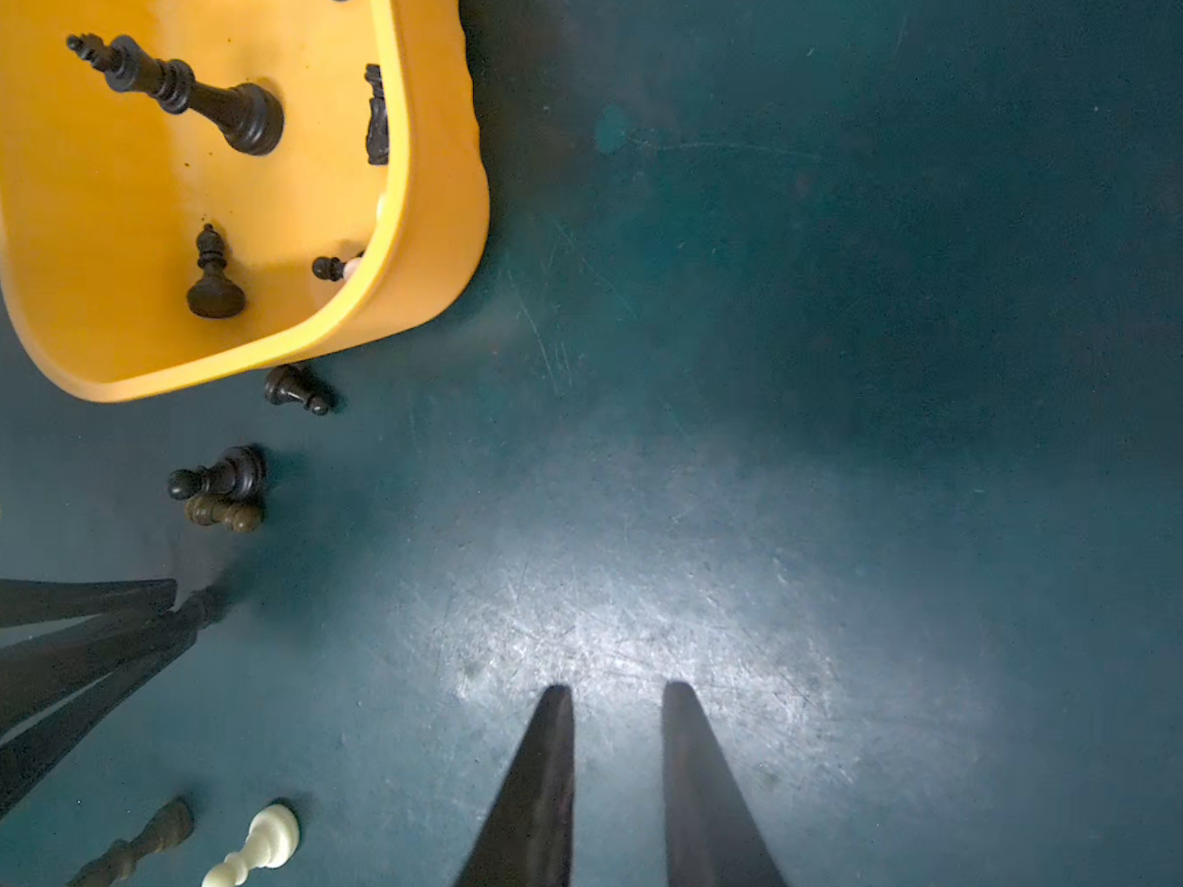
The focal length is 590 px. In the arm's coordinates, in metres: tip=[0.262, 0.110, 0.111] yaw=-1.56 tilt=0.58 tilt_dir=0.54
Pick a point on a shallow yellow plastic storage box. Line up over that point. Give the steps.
Shallow yellow plastic storage box: pixel (109, 176)
Where the gripper would land: (699, 563)
Offset right in the image ≈ -0.223 m
Offset up in the image ≈ 0.131 m
Image right, in the arm's axes = (cos(yaw), sin(yaw)) = (cos(-1.56), sin(-1.56)) = (0.011, -1.000)
Image up, in the arm's axes = (-sin(yaw), cos(yaw)) = (1.000, 0.011)
Move = offset right · image right + offset up · image up = -0.223 · (0.011, -1.000) + 0.131 · (1.000, 0.011) = (0.129, 0.224) m
Goal = tip + move = (0.262, 0.110) + (0.129, 0.224) = (0.391, 0.334) m
Length of the move = √(0.129² + 0.224²) = 0.258 m
Lined up before moving (within 0.02 m)? 0.258 ≥ 0.02, so no
